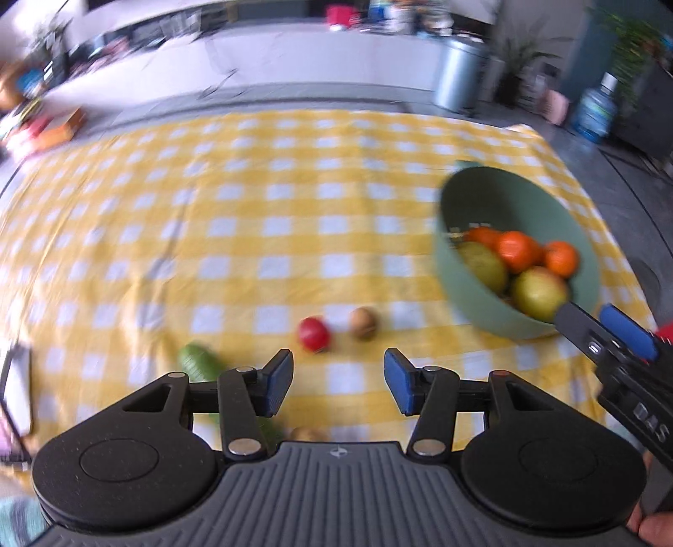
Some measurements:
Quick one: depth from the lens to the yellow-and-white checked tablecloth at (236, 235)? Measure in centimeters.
I'd estimate 33.4 centimeters.
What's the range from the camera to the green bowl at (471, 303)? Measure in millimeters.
249 millimeters from the camera.
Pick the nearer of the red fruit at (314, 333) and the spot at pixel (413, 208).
That would be the red fruit at (314, 333).
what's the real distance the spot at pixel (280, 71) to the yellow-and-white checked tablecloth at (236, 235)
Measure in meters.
It's about 1.500 meters.
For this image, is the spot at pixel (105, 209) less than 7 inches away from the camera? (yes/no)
No.
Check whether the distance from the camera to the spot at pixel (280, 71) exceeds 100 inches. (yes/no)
No.
